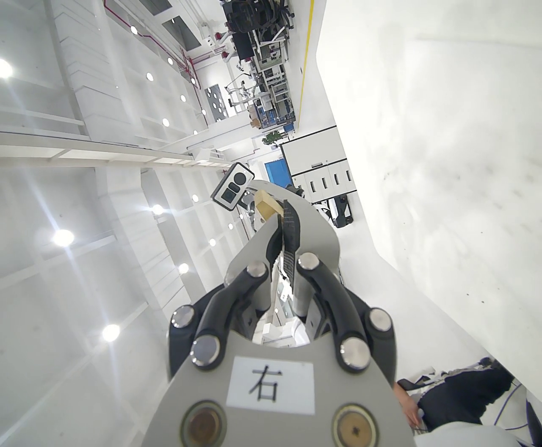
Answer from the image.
Input: So how long's the white sticker?
Output: 2.2 centimetres.
Input: What is the distance between the camera and the white sticker?
Output: 5.1 centimetres.
